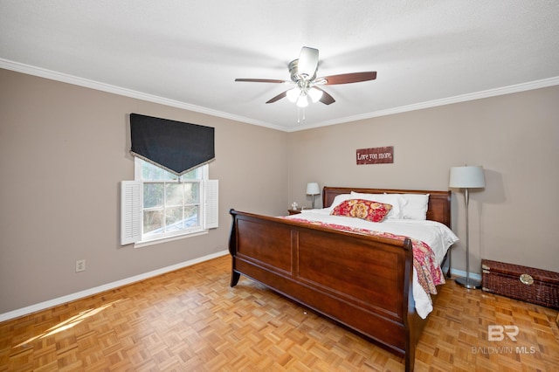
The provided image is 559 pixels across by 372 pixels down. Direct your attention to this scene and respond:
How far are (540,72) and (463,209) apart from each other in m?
1.62

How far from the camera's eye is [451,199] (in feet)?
10.2

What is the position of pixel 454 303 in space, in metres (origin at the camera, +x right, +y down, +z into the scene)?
(1.85, 1.24, 2.46)

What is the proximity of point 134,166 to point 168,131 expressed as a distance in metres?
0.64

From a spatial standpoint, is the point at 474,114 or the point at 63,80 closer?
the point at 63,80

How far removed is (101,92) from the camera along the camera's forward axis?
270cm

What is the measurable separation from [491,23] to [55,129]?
3.91m

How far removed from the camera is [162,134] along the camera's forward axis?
315cm

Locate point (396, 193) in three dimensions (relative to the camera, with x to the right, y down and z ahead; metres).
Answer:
(1.74, 0.11, 3.49)

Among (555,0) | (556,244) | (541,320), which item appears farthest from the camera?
(556,244)

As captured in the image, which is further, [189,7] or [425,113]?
[425,113]

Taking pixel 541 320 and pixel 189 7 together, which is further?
pixel 541 320

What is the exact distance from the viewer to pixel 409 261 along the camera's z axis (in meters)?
1.49

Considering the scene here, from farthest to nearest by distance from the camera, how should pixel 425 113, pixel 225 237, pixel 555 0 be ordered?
pixel 225 237, pixel 425 113, pixel 555 0

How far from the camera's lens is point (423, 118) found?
3342mm

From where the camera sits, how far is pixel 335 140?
4.29m

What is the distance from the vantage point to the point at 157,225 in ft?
10.6

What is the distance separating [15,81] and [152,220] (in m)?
1.92

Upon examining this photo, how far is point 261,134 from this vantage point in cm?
449

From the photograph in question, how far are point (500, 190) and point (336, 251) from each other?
2.43 m

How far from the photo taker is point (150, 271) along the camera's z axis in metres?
3.12

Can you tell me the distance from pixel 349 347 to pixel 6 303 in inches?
123

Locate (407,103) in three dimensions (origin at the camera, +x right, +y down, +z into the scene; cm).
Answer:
(182, -117, 331)
